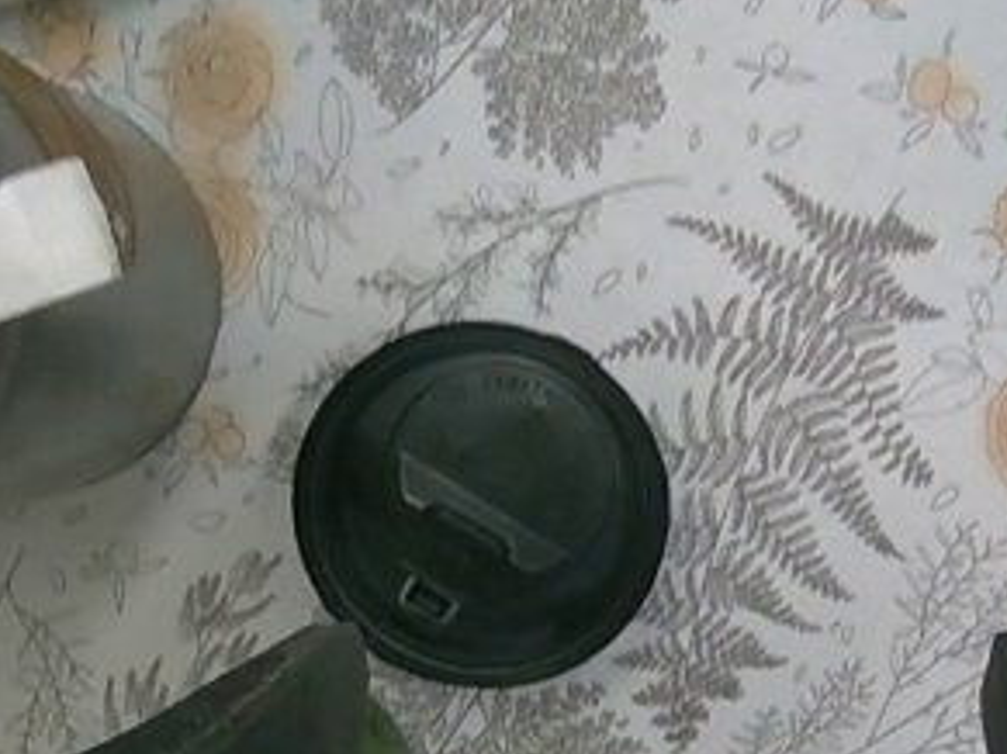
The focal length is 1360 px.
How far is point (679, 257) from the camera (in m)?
0.358
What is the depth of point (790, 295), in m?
0.362
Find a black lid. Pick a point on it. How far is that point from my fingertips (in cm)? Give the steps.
Where the fingertips would meet: at (673, 664), depth ≈ 14.9 cm
Black lid: at (479, 496), depth ≈ 35.1 cm
Ahead = object depth − fingertip depth = 35.1 − 14.9 = 20.2 cm
Right of the fingertips ≈ -5.2 cm
Down from the fingertips ≈ -1.9 cm
Distance = √(ahead² + right² + down²) = √(20.2² + (-5.2)² + (-1.9)²) = 20.9 cm
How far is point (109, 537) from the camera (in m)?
0.354
